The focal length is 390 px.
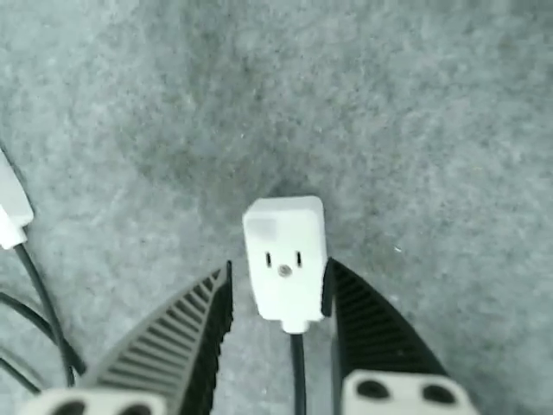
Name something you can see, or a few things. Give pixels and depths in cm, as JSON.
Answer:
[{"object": "white outlet socket", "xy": [286, 251], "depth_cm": 16.5}]

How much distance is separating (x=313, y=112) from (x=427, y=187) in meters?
0.06

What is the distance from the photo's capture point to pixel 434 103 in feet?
0.49

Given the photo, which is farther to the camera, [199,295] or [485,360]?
[485,360]

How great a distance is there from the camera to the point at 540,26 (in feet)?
0.45

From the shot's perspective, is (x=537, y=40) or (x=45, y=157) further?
(x=45, y=157)

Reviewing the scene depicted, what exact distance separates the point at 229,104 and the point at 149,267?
91 millimetres

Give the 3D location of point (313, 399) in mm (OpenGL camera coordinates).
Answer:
(23, -100, -202)

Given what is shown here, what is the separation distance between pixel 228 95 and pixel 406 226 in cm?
9.3

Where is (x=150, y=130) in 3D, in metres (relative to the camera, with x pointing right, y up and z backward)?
(-0.052, 0.033, -0.173)

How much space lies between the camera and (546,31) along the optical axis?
0.14 metres

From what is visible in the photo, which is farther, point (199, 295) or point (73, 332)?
point (73, 332)

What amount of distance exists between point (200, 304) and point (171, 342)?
1.5cm

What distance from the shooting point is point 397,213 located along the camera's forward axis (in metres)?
0.17

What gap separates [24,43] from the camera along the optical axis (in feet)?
0.55

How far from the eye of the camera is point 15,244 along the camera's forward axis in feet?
0.66

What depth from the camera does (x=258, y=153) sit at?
0.550ft

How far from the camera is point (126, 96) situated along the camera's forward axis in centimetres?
17.1
